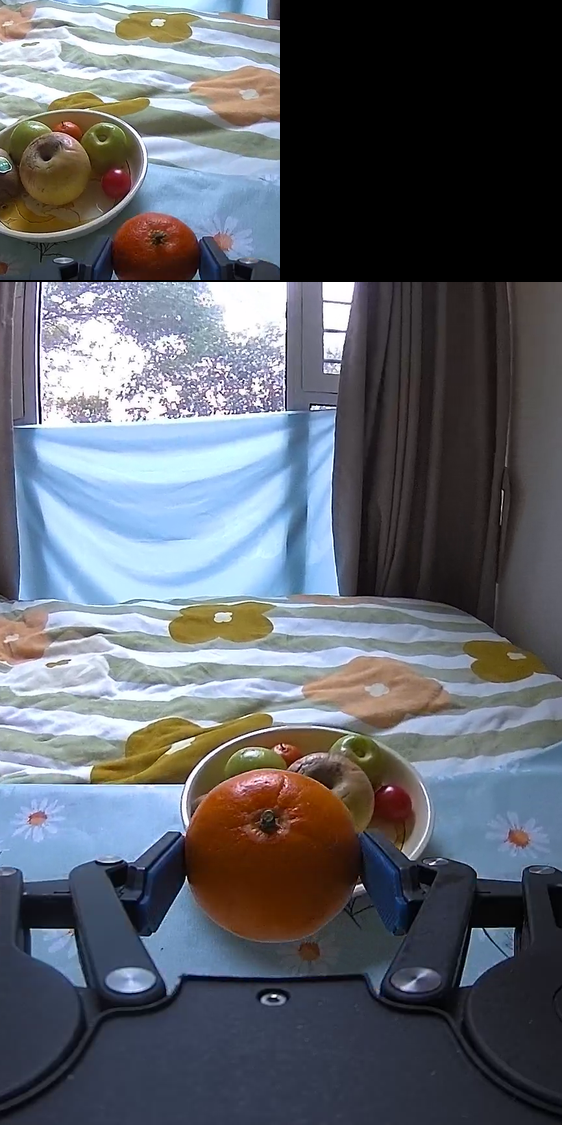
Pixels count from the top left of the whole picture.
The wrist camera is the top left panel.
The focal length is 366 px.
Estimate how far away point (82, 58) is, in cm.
101.2
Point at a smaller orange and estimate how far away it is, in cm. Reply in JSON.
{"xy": [156, 263], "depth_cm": 12.4}
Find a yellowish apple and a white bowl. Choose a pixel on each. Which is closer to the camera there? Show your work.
Yellowish apple: pixel (55, 175), depth ~ 32.7 cm
White bowl: pixel (133, 171), depth ~ 38.1 cm
Compare the depths: 32.7 < 38.1
Closer: yellowish apple
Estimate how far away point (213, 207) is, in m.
0.371
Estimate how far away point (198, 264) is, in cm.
13.0
